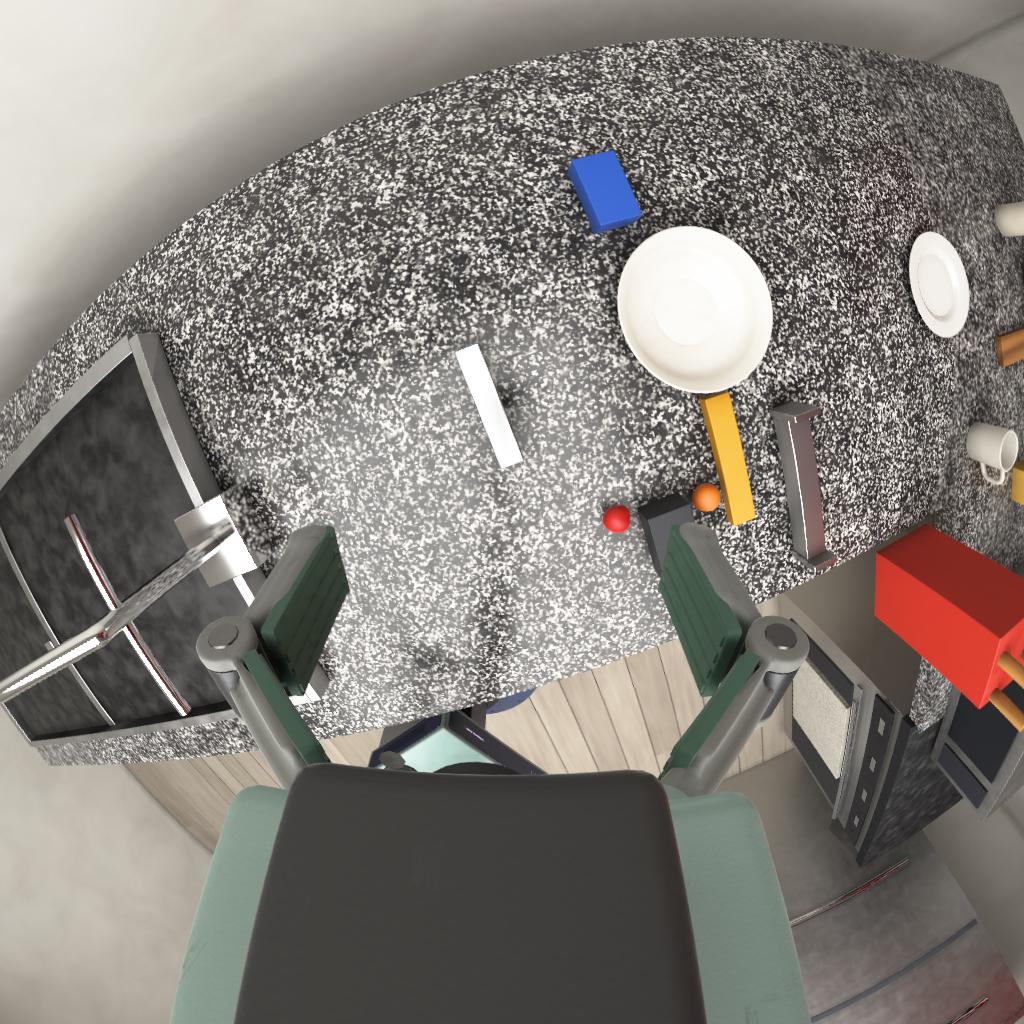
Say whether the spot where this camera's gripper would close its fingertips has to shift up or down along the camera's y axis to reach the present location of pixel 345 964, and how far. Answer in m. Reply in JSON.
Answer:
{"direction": "down", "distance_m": 0.016}

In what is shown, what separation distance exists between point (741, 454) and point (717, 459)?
0.110ft

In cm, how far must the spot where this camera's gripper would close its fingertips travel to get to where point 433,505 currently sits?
47.0

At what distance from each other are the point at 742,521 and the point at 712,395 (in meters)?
0.177

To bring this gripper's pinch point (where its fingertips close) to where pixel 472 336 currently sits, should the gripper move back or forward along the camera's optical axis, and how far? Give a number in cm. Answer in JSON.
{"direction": "forward", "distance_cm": 39.4}

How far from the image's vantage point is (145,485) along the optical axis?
56.0 centimetres

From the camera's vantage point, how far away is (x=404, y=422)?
1.839ft

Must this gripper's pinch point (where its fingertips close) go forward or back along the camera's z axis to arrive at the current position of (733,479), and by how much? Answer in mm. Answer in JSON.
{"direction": "forward", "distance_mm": 432}

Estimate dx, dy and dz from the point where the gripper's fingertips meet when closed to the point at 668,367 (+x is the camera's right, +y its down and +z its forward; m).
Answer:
(0.191, -0.187, 0.389)

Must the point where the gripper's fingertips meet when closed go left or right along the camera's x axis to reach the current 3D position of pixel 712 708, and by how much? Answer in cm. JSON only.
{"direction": "right", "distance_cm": 3.9}

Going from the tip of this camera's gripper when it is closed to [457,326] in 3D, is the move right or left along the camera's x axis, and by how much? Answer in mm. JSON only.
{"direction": "left", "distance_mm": 62}

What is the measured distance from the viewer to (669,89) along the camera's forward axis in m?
0.417

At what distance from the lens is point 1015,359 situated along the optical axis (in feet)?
1.635

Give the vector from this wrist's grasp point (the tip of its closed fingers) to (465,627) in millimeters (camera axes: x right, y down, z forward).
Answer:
(-64, 151, 518)

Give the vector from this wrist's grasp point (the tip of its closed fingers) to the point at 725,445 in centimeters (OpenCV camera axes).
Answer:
(27.6, -9.8, 41.7)

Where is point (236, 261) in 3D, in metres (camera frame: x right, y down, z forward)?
(-0.363, -0.330, 0.483)

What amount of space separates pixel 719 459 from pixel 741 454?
0.032 m

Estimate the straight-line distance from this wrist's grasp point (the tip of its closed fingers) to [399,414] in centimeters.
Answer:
46.3

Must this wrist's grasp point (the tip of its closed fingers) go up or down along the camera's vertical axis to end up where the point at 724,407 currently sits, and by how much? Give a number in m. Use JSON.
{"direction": "up", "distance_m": 0.145}

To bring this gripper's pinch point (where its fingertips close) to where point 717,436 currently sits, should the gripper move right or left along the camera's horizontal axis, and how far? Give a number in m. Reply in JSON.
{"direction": "right", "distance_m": 0.263}
